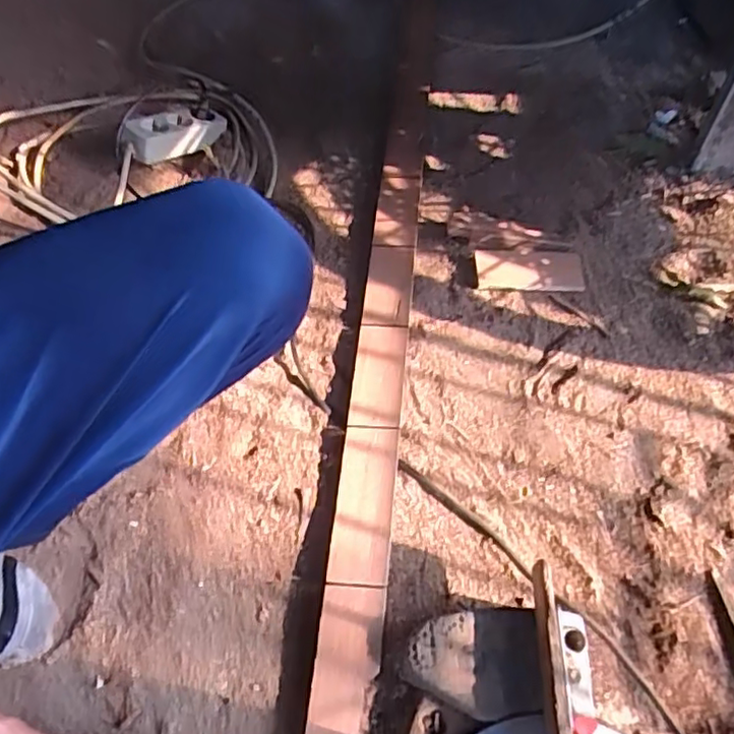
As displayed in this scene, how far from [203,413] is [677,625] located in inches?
19.11

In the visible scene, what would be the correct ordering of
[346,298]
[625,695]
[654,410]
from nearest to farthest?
1. [625,695]
2. [654,410]
3. [346,298]

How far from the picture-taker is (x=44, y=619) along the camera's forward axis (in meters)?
0.56

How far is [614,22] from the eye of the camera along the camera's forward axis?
3.331 feet

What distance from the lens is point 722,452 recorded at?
2.092 feet

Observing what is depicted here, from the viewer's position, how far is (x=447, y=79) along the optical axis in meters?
0.99

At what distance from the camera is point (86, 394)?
1.185 feet

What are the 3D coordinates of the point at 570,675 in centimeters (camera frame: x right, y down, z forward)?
(15.3, 23.1, 49.4)

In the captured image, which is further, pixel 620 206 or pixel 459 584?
pixel 620 206

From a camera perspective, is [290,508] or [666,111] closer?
[290,508]

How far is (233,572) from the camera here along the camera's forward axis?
0.60m

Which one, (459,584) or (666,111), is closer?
(459,584)

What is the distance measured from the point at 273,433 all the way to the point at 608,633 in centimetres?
35.8

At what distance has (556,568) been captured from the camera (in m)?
0.60

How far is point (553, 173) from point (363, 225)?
26.8 cm

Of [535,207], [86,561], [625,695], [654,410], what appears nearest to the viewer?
[625,695]

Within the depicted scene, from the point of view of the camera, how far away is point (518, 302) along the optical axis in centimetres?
75.5

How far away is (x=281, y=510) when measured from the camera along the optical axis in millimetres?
630

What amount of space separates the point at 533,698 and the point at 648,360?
378 mm

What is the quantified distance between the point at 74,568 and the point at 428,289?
0.47m

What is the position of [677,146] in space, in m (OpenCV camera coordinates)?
(0.413, -0.293, 0.875)

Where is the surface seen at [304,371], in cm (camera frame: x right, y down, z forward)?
(-6.8, 0.5, 71.8)

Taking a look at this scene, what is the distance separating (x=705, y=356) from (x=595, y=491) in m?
0.21
